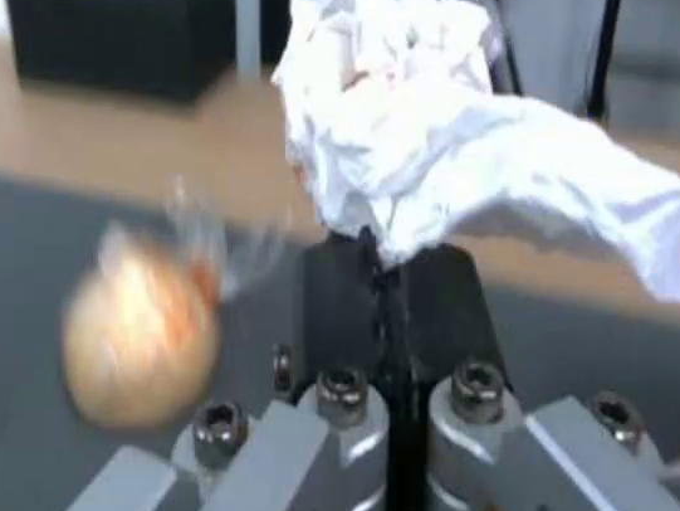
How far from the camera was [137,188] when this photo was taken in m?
0.509

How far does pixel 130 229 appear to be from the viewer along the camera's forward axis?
461 millimetres

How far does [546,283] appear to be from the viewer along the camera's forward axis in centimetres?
42.6

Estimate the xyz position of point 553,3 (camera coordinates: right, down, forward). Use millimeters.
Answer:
(977, -864, 2777)

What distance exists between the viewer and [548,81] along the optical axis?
113.93 inches

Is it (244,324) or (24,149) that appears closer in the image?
(244,324)

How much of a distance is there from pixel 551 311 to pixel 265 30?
564mm

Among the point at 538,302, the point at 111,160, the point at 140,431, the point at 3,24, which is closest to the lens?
the point at 140,431

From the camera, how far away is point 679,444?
12.82 inches

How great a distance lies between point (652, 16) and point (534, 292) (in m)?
2.625

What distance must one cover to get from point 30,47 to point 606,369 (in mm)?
586

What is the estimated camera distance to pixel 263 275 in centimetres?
42.4

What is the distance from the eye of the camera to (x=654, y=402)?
0.348m

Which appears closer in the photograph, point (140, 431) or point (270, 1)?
point (140, 431)

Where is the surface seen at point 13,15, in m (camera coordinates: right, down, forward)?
(-0.339, -0.186, 0.612)

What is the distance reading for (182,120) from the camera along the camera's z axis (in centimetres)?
61.5

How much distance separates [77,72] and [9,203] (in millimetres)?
179
